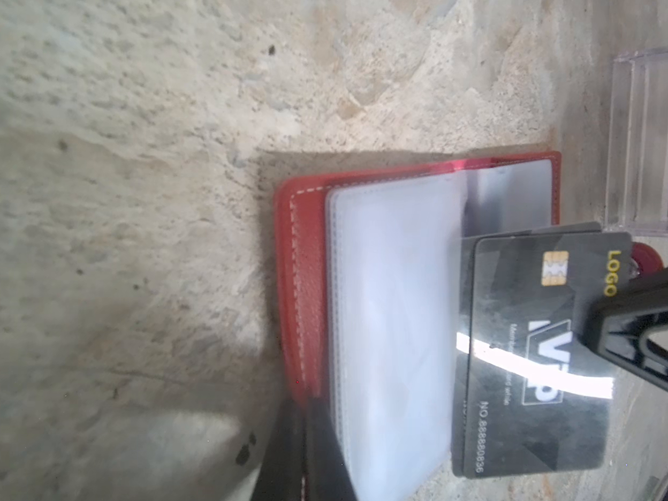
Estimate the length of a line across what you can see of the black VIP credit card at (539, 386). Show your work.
True size ~ 8.8 cm
Edges: (535, 472), (547, 232)
Size in the image = sqrt((547 - 535)**2 + (472 - 232)**2) = 240 px
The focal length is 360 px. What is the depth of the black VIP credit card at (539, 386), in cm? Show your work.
Depth = focal length * true size / size in the image = 360 * 8.8 / 240 = 13.2 cm
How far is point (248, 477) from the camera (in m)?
0.088
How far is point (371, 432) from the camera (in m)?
0.106
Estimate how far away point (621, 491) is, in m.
0.305
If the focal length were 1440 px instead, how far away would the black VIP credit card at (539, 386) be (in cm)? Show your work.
Depth = focal length * true size / size in the image = 1440 * 8.8 / 240 = 52.8 cm
